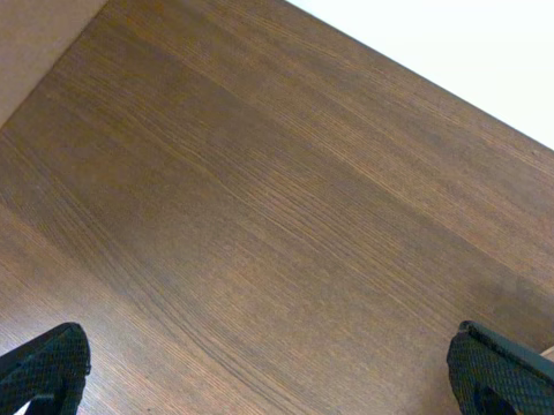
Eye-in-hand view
does point (302, 93) sit further than 660 mm away from the lens Answer: No.
Depth to point (516, 312), please. Use millimeters. Answer: 403
depth of point (272, 203)
Use millimeters. Answer: 444
Where along the depth axis is point (546, 257), counting from the camera in millimeters? Answer: 413
Tell me how far into the scene point (538, 235) sits, measured from the camera. Use millimeters. Answer: 418
Now find how far point (516, 312) is from point (546, 257). Use millimeters. Answer: 72
